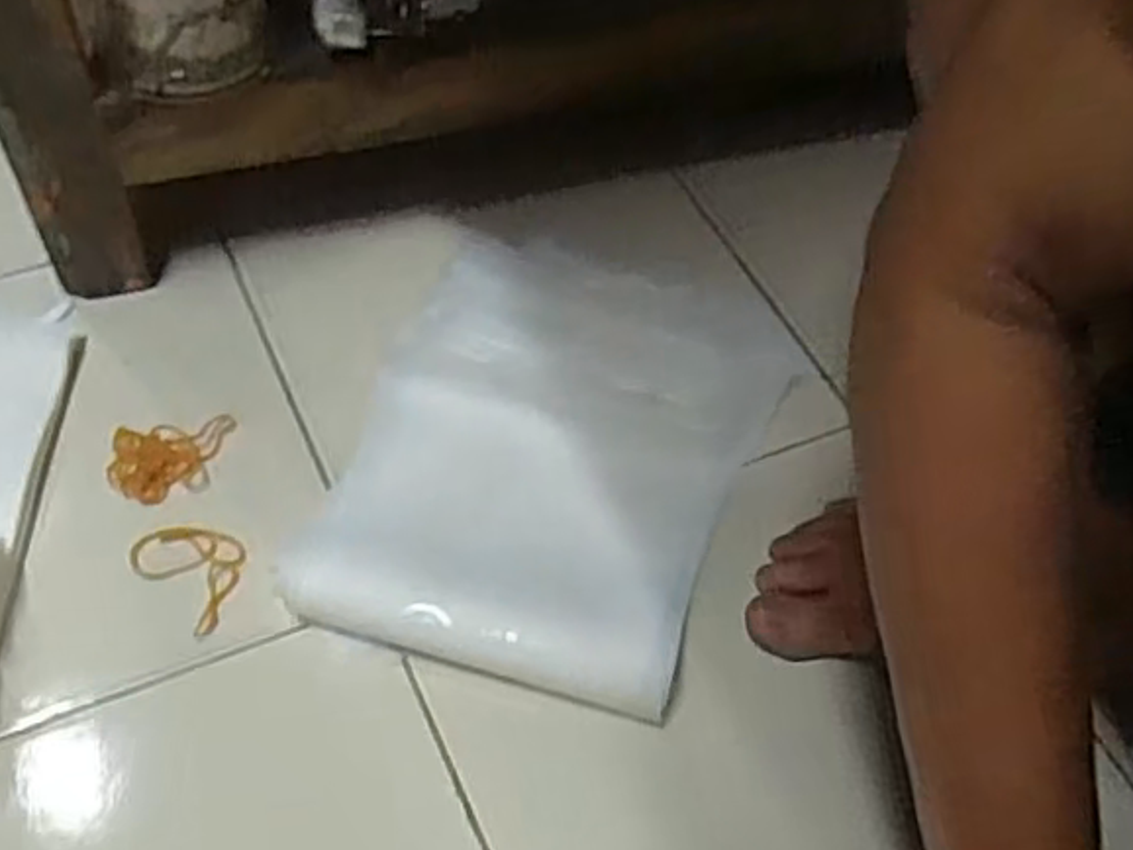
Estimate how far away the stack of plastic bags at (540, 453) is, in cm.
62.7
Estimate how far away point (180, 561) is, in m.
0.60
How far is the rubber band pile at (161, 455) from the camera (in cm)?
63.5
